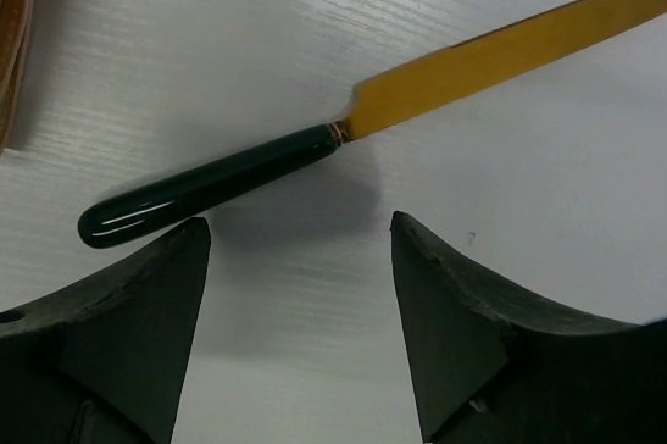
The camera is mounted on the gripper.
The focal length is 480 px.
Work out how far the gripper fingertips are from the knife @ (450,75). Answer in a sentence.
I estimate 6.7 centimeters.
